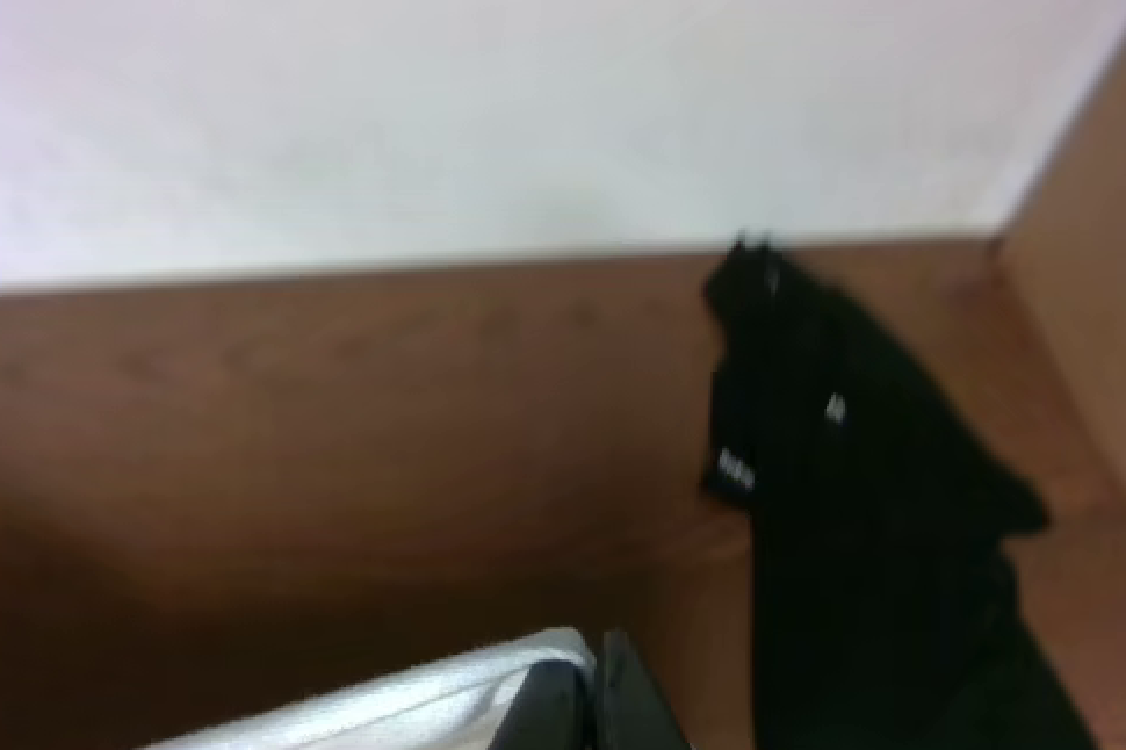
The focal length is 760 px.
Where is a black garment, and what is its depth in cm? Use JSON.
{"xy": [925, 739], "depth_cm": 52.6}
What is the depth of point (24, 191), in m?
0.65
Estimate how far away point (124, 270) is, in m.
0.74
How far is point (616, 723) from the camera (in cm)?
7.0
